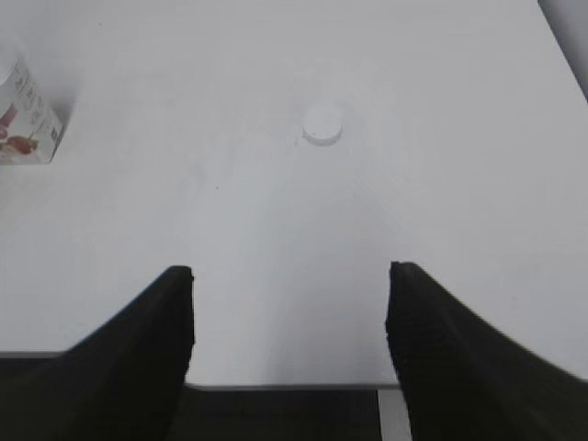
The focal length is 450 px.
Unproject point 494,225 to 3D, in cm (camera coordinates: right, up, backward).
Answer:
(17.8, -2.0, -40.7)

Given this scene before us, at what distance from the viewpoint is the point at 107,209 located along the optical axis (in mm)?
421

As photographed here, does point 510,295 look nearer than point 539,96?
Yes

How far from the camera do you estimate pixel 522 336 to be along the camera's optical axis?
353 millimetres

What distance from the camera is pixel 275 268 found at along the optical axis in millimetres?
386

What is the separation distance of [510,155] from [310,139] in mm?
198

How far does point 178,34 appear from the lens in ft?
1.84

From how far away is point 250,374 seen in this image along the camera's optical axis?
1.111 feet

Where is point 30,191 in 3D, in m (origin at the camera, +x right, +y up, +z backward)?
(-0.253, 0.012, -0.433)

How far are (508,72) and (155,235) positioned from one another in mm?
423

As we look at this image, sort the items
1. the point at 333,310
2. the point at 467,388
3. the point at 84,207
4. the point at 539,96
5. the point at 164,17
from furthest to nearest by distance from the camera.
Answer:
the point at 164,17
the point at 539,96
the point at 84,207
the point at 333,310
the point at 467,388

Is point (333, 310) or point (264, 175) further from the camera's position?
point (264, 175)

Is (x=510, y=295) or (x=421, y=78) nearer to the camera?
(x=510, y=295)

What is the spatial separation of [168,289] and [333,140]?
37.9 centimetres

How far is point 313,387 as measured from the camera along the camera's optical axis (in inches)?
13.46

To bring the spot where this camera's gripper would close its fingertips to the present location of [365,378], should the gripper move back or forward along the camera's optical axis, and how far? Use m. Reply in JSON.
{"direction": "forward", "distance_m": 0.216}

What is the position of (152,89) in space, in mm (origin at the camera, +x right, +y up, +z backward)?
(-160, 128, -508)

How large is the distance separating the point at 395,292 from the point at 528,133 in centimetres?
42.3

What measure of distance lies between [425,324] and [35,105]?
442 mm

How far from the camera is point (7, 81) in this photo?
385mm

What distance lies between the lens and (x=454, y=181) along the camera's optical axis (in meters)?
0.43

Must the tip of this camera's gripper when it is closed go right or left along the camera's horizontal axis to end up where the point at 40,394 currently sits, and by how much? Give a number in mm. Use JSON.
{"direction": "left", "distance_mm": 36}

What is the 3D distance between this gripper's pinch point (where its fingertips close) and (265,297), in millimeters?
257

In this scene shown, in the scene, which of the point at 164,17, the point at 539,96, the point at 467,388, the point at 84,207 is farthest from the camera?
the point at 164,17

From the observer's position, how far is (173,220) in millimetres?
414

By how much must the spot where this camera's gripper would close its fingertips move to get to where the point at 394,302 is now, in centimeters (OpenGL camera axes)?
(2.6, 0.1, 0.7)

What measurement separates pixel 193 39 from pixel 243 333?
373mm
